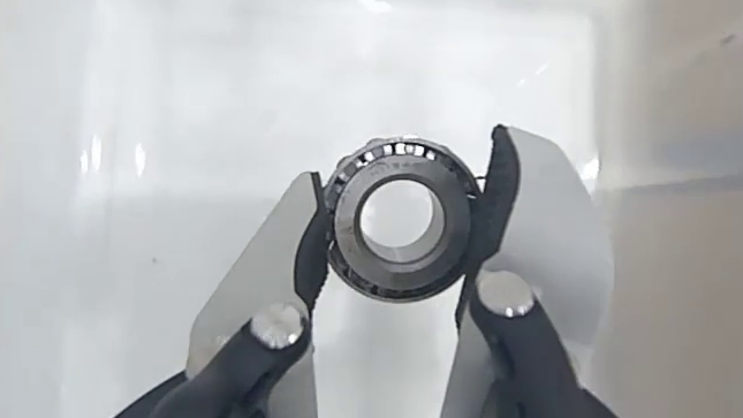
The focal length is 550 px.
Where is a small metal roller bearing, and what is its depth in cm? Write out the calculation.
Pixel: (424, 267)
Opposite edges: (383, 300), (411, 139)
Apparent size = √((411 - 383)² + (300 - 139)²) = 163 px
Real size ≈ 3.6 cm
Distance from the camera = focal length · real size / apparent size = 550 · 3.6 / 163 = 12.1 cm
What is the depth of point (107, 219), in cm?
17.0
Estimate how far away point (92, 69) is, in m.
0.17
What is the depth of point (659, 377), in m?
0.16
